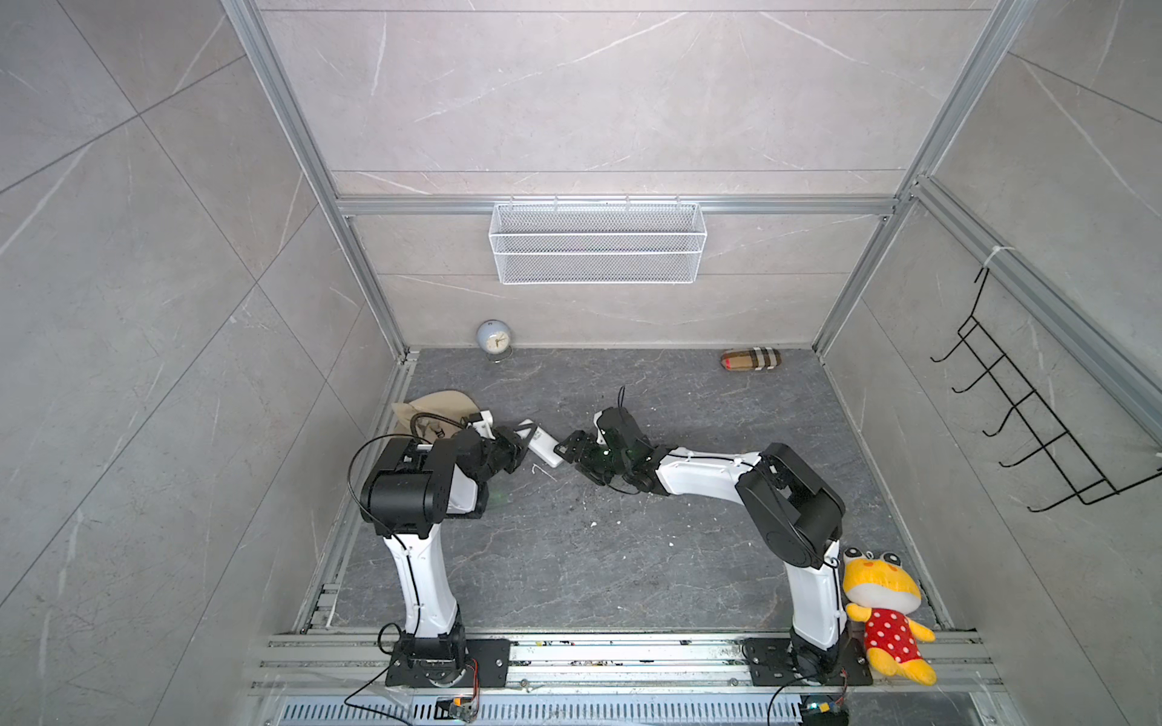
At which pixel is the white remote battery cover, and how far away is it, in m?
(534, 466), 0.994 m
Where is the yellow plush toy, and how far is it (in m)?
(882, 594), 0.768 m
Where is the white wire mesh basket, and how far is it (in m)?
(527, 251), 0.953 m
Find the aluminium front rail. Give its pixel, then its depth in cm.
(290, 662), 76.3 cm
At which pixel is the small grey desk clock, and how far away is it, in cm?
(493, 337), 115.9 cm
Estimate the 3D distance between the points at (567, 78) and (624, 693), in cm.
104.3
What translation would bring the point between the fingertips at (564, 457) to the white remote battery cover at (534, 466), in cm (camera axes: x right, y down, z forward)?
-7.2, 3.0, 5.7
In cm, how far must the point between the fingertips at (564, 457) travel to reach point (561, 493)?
8.3
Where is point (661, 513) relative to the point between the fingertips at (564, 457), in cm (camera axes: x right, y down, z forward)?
20.4, 11.7, -0.9
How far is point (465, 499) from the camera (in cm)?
74.2
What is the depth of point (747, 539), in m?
0.891
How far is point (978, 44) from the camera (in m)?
0.734
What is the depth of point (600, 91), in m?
0.782
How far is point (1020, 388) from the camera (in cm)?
70.8
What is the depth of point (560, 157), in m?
0.872
